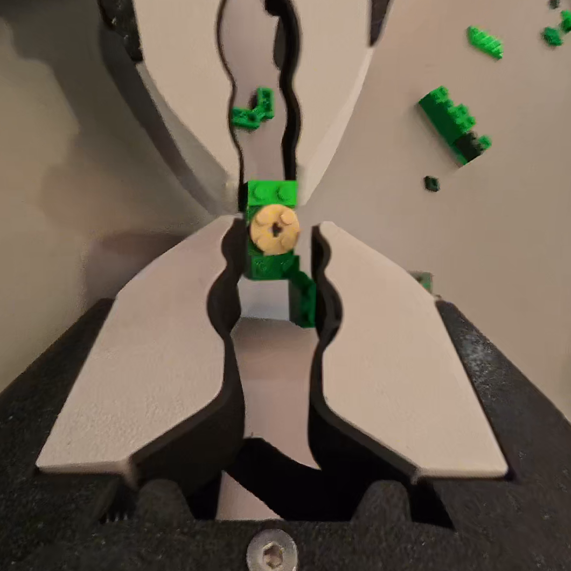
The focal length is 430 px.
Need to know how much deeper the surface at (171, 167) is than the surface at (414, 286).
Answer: 7.6 centimetres
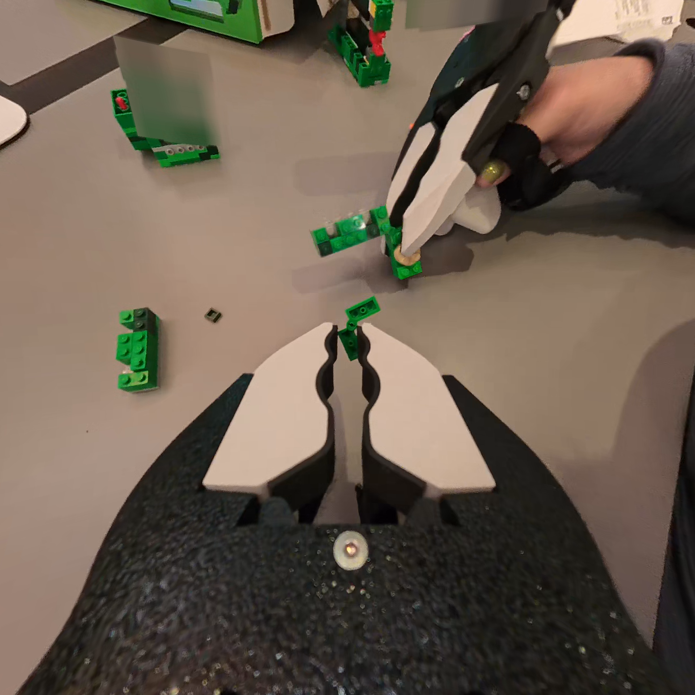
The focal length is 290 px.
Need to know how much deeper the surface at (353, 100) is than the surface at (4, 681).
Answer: 16.9 centimetres
